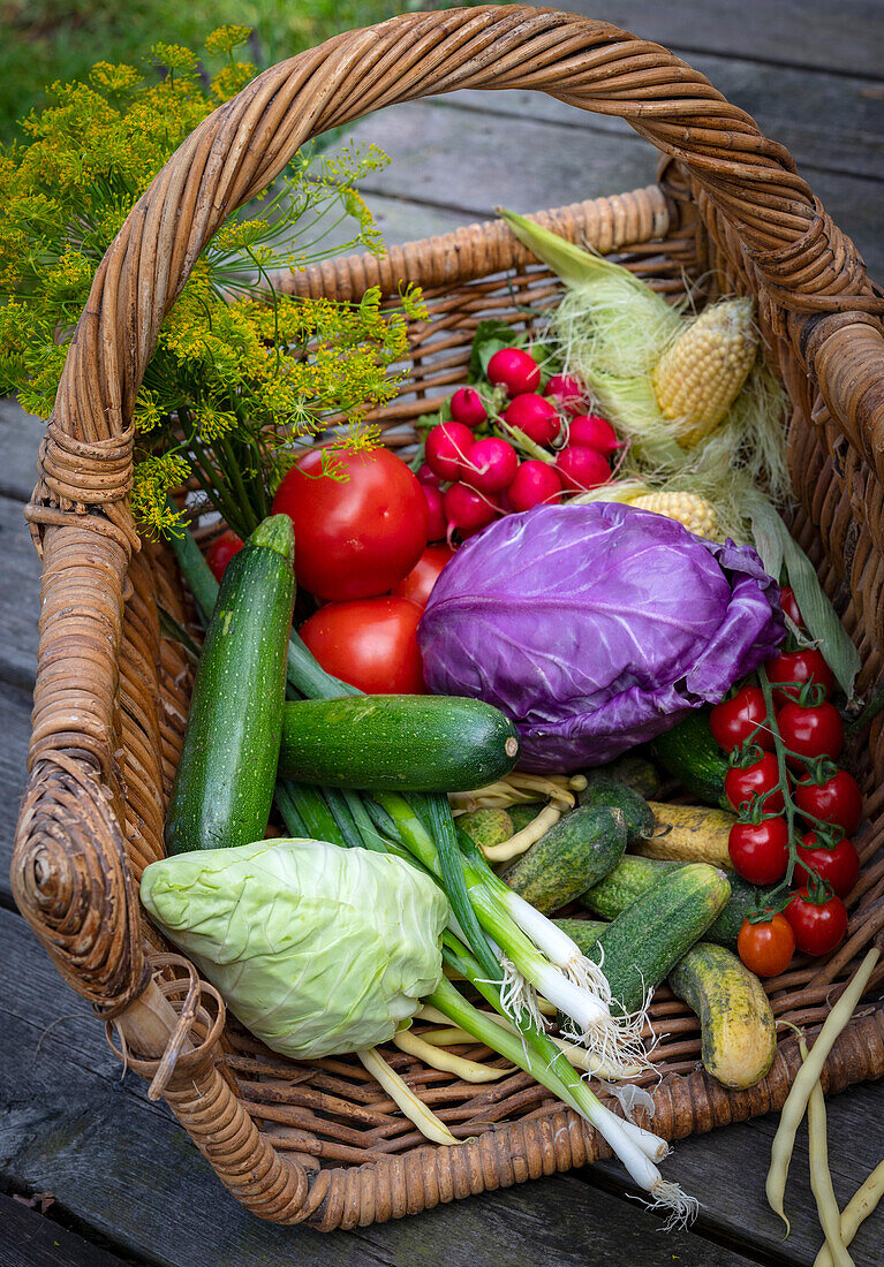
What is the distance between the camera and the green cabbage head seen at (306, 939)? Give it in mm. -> 642 mm
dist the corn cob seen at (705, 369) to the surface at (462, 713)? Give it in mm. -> 282 mm
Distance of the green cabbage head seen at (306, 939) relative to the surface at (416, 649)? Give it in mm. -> 223 mm
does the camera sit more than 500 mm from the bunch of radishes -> yes
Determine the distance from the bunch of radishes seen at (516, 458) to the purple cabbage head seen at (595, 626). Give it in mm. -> 167 mm
